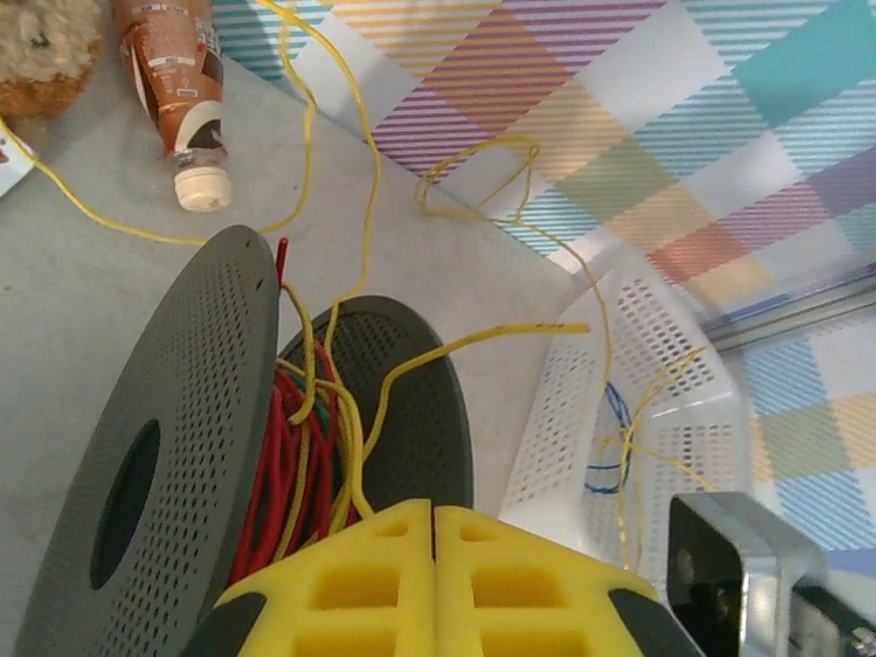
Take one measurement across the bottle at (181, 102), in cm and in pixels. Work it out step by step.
Actual size ≈ 4.6 cm
Endpoints: (146, 109), (222, 94)
Apparent size = √((222 - 146)² + (109 - 94)²) = 77 px
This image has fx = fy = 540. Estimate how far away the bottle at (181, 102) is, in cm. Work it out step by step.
Depth = focal length · actual size / apparent size = 540 · 4.6 / 77 = 32.3 cm
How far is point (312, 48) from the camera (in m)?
0.413
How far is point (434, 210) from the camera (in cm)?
51.7
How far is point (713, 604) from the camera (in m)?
0.150
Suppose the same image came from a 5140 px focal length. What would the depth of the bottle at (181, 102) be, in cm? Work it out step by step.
Depth = focal length · actual size / apparent size = 5140 · 4.6 / 77 = 307.1 cm
